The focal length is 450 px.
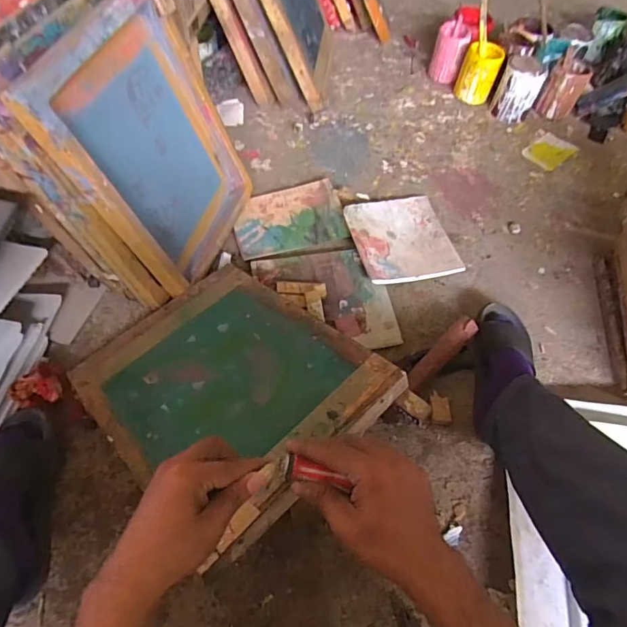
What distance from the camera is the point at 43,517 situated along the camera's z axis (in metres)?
0.681

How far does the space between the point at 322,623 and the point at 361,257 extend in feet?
2.145

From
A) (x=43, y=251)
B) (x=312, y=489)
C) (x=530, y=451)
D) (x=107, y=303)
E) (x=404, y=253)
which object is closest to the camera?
(x=312, y=489)

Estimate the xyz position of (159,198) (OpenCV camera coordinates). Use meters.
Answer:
(-0.287, -0.215, 0.850)

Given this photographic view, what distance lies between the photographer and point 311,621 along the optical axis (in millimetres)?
645

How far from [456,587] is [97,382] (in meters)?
0.635

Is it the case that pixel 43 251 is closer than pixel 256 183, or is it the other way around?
pixel 43 251

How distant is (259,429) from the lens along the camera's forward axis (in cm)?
64.1

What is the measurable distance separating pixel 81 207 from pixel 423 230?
69.3cm

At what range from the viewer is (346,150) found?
3.870ft

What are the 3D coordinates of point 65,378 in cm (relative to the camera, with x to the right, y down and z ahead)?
(-43.2, 11.3, 79.2)

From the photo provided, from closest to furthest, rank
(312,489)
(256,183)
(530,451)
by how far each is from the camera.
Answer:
(312,489) → (530,451) → (256,183)

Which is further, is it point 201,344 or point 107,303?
point 107,303

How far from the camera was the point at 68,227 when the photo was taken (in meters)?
0.770

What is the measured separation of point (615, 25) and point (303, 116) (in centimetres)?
93.2

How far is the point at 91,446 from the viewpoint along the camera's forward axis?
0.747m

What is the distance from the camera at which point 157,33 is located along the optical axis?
0.769 m

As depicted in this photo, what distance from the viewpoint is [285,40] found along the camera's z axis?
3.597ft

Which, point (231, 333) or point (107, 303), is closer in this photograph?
point (231, 333)

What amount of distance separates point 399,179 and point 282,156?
30.2cm

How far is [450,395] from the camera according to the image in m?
0.847

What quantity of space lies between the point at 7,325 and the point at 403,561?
2.390 ft

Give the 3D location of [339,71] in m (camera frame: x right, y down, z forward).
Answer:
(0.077, -0.715, 1.348)
